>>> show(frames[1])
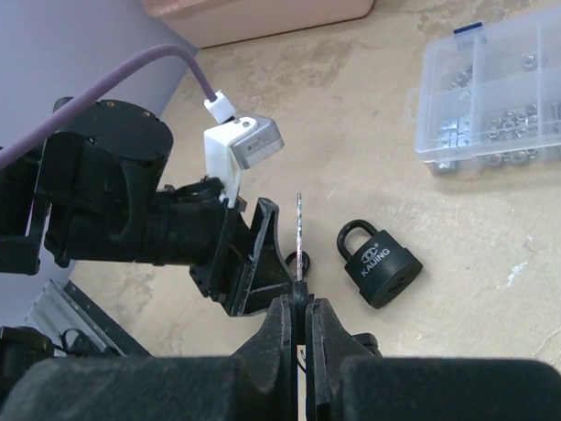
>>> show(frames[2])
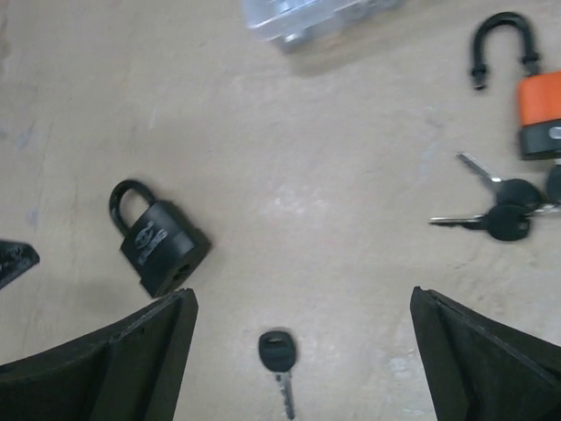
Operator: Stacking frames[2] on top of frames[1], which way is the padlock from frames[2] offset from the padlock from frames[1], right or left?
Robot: left
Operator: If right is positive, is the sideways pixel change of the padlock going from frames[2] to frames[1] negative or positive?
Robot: positive
